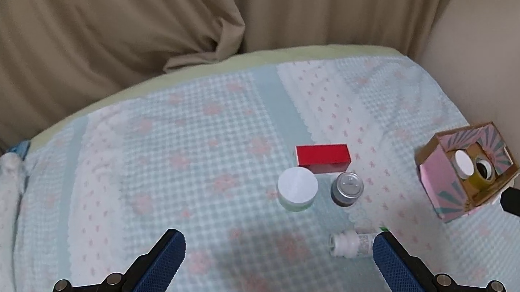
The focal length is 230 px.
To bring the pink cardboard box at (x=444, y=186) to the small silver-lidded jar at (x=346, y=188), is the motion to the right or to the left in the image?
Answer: left
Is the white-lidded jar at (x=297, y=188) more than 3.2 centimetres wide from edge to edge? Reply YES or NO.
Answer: YES
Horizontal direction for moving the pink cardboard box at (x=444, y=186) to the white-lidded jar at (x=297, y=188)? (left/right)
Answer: left
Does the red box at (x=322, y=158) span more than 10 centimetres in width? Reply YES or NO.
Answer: NO
